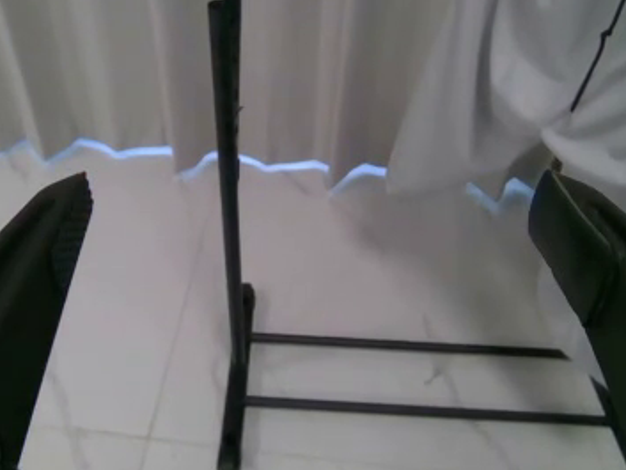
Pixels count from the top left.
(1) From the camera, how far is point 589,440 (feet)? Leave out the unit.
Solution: 3.7
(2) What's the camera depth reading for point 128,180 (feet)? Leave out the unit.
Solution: 5.1
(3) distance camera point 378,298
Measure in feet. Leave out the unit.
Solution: 4.3
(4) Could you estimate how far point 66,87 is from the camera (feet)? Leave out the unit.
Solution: 4.9
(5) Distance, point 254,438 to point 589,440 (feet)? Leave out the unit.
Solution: 2.0
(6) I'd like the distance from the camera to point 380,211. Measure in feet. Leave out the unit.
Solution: 5.0
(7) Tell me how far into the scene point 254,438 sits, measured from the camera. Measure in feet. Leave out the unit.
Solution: 3.5
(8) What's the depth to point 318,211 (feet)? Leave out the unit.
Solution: 4.9
